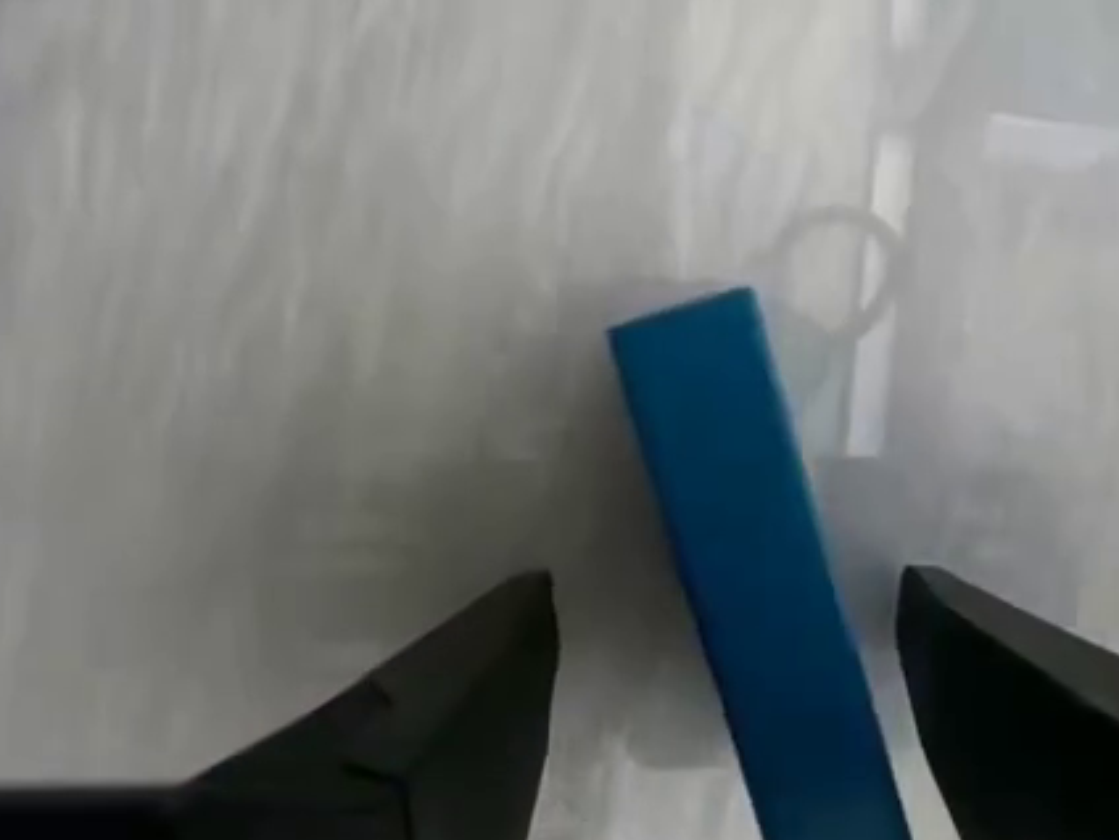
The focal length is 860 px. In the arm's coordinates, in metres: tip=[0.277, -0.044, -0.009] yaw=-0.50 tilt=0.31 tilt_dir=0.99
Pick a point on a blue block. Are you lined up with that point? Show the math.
Blue block: pixel (753, 590)
Spot straight below the gripper: (718, 619)
Offset right in the image ≈ 0.002 m
Offset up in the image ≈ 0.008 m
Image right, in the arm's axes = (cos(yaw), sin(yaw)) = (cos(-0.50), sin(-0.50)) = (0.878, -0.479)
Image up, in the arm's axes = (-sin(yaw), cos(yaw)) = (0.479, 0.878)
Move = offset right × image right + offset up × image up = 0.002 × (0.878, -0.479) + 0.008 × (0.479, 0.878) = (0.006, 0.006) m
Goal = tip + move = (0.277, -0.044) + (0.006, 0.006) = (0.283, -0.038) m
Length of the move = √(0.006² + 0.006²) = 0.008 m
Lined up (within 0.02 m)? 0.008 < 0.02, so yes
